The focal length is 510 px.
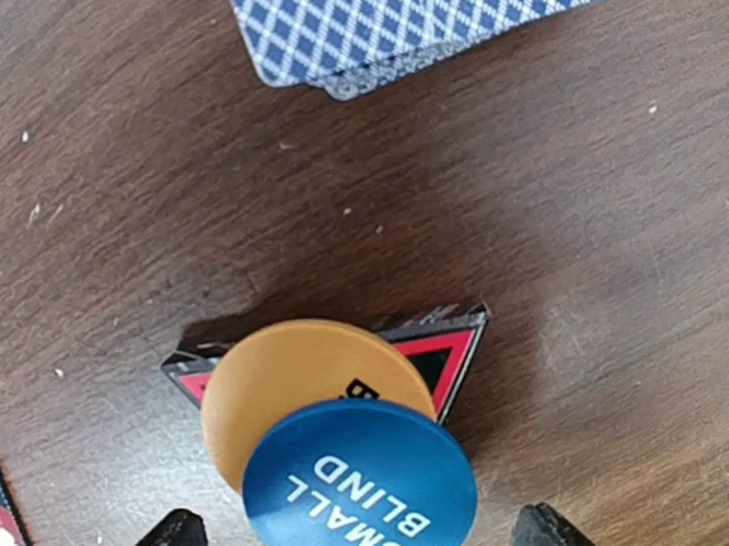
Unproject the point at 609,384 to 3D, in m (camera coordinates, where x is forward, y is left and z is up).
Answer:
(0.106, -0.056, -0.026)

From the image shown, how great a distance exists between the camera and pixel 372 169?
99mm

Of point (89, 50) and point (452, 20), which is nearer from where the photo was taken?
point (452, 20)

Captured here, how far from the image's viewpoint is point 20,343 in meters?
0.113

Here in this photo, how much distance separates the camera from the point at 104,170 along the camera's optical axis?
0.102 metres

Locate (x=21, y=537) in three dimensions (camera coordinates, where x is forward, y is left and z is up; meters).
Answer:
(0.130, 0.114, -0.090)

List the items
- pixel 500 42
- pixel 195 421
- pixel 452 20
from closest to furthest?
pixel 452 20, pixel 500 42, pixel 195 421

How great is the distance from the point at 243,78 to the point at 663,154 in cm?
8.9

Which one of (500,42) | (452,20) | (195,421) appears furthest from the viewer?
(195,421)

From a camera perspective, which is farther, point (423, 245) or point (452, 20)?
point (423, 245)

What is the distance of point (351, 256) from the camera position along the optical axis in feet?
0.337

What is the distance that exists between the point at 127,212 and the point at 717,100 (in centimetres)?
13.3

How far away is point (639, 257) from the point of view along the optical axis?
0.099 metres

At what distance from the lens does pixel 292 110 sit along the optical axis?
0.097 meters

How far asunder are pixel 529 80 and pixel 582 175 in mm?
22

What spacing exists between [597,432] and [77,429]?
13.2 cm

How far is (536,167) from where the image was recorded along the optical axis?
97mm

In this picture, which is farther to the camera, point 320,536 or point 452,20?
point 320,536

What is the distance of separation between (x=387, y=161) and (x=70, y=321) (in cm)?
8.4

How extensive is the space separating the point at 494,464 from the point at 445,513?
0.026m

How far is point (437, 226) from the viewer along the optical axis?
100 mm

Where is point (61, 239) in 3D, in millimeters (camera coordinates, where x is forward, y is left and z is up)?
(106, 71, 8)

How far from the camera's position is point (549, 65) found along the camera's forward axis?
9.2cm
